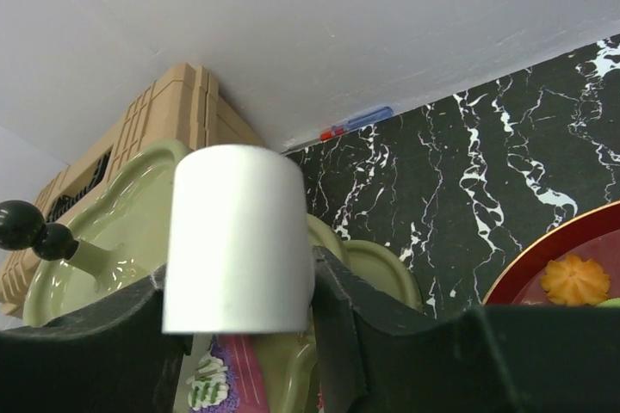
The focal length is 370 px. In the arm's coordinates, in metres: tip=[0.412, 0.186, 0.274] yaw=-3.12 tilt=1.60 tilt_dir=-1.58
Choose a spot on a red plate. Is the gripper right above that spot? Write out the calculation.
Red plate: at (599, 236)
Where the gripper would land: (467, 395)
Error right in the image ≈ 0.137 m
Error up in the image ≈ 0.088 m
Image right, in the arm's axes = (cos(yaw), sin(yaw)) = (cos(-3.12), sin(-3.12)) = (-1.000, -0.022)
Image up, in the arm's axes = (-sin(yaw), cos(yaw)) = (0.022, -1.000)
Move = error right × image right + error up × image up = 0.137 × (-1.000, -0.022) + 0.088 × (0.022, -1.000) = (-0.135, -0.091) m
Goal = tip + move = (0.412, 0.186) + (-0.135, -0.091) = (0.277, 0.095) m
Distance to move = √((-0.135)² + (-0.091)²) = 0.163 m
Lined up (within 0.02 m)? 0.163 ≥ 0.02, so no
